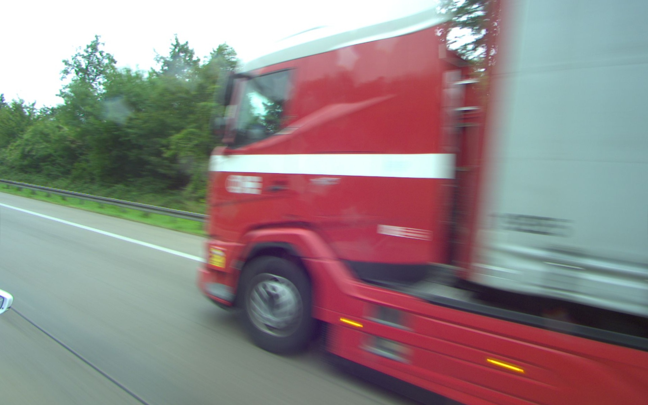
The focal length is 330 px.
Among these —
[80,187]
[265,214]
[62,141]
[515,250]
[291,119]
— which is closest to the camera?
[515,250]

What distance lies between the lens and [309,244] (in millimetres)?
3205

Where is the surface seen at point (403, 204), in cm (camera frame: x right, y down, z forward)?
(65, -6, 281)

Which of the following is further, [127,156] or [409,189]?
[127,156]

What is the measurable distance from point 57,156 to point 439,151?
37.1 m

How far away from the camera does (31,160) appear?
3014 centimetres

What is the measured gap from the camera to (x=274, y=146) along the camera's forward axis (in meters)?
3.59

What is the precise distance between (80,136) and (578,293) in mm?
31997

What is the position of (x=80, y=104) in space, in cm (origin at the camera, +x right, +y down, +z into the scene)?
(-1735, -732, 2363)

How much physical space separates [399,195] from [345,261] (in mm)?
729

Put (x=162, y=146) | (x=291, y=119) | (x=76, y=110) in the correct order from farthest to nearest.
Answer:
(x=76, y=110) → (x=162, y=146) → (x=291, y=119)

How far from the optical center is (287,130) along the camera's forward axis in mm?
3455

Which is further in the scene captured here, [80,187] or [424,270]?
[80,187]

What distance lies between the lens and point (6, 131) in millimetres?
38357

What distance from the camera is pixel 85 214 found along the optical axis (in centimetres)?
1509

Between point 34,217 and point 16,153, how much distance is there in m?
27.5

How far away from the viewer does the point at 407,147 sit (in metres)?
2.82

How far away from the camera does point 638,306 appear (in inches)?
79.4

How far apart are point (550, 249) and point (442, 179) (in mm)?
877

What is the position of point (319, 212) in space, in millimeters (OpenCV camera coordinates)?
(-60, 13, 3236)

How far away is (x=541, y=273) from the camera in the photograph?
2.31 meters

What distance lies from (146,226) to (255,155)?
1133 centimetres

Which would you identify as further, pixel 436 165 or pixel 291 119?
pixel 291 119
